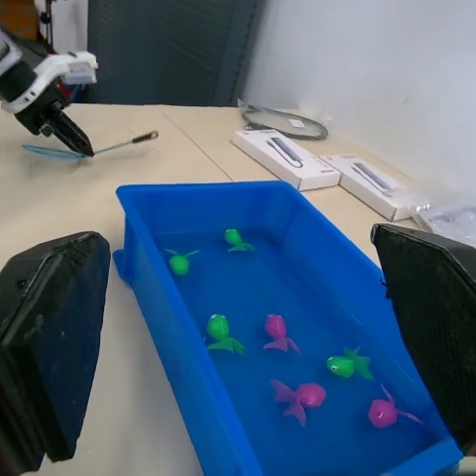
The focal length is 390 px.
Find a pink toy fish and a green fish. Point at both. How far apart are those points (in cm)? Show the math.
Pink toy fish: pixel (309, 396), depth: about 27.4 cm
Green fish: pixel (343, 366), depth: about 30.0 cm
Gap in the image plane: about 3.4 cm
Depth gap = 30.0 - 27.4 = 2.6 cm
Distance = sqrt(gap in the image plane^2 + depth gap^2) = sqrt(3.4^2 + 2.6^2) = 4.3 cm
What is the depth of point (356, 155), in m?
0.795
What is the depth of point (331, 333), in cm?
34.1
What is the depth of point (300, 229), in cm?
40.7
